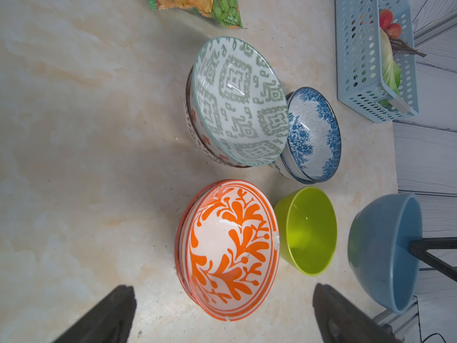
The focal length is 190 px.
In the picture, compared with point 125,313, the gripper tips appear higher.
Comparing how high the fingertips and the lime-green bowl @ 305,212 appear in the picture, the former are lower.
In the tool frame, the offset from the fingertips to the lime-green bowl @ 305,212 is 13.9 cm to the right, 9.0 cm down and 18.1 cm forward.
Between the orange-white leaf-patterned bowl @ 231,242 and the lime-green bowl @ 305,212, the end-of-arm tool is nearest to the orange-white leaf-patterned bowl.
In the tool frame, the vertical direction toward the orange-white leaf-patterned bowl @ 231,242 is down.
